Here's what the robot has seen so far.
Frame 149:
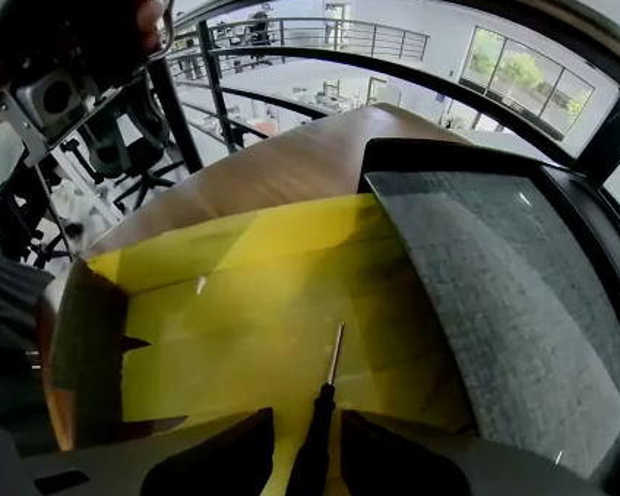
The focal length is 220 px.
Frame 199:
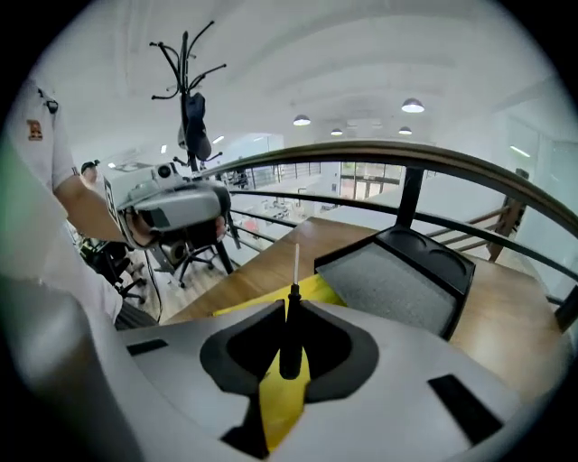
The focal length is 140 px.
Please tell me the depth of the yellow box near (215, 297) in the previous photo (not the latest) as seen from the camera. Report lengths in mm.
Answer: 140 mm.
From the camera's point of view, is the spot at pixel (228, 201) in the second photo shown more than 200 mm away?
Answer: no
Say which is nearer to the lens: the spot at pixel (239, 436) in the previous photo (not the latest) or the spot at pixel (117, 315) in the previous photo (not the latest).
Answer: The spot at pixel (239, 436) in the previous photo (not the latest), I think.
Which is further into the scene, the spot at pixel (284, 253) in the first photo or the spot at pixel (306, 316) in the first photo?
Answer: The more distant is the spot at pixel (284, 253) in the first photo.
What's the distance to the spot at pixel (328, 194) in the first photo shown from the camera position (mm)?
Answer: The spot at pixel (328, 194) in the first photo shown sits about 223 mm away.
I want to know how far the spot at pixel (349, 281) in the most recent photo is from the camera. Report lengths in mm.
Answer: It's 183 mm away.
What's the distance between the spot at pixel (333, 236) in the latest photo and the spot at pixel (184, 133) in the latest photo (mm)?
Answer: About 754 mm.
